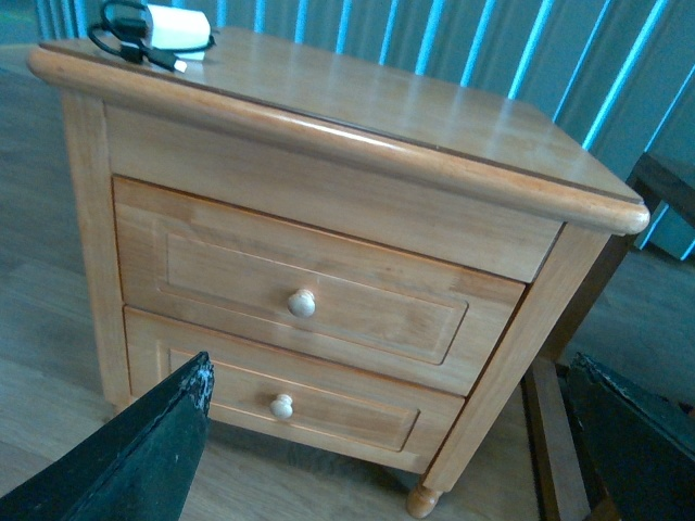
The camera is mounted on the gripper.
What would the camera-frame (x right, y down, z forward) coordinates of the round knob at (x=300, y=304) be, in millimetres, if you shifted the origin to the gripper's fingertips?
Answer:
[-51, 12, 291]
